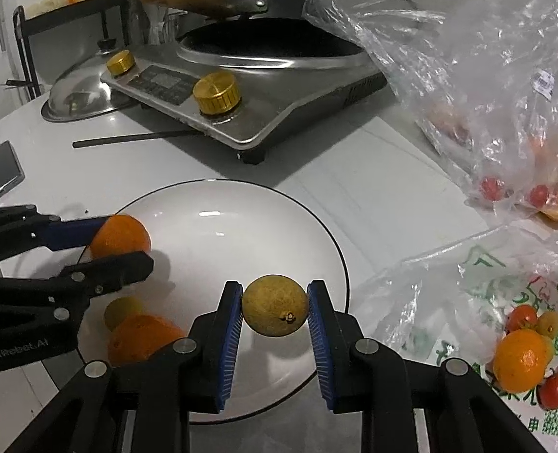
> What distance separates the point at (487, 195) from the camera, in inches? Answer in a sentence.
From where the picture was taken, the point at (487, 195) is about 10 inches away.
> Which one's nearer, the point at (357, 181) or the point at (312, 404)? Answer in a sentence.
Between the point at (357, 181) and the point at (312, 404), the lens is nearest to the point at (312, 404).
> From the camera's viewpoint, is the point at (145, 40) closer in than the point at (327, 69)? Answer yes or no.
no
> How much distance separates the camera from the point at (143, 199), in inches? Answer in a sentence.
By my estimate, the point at (143, 199) is 8 inches from the camera.
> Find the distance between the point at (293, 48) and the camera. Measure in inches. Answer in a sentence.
The image puts the point at (293, 48) at a depth of 12 inches.
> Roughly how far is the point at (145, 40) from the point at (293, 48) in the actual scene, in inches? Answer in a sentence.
The real-world distance between the point at (145, 40) and the point at (293, 48) is approximately 32 inches.
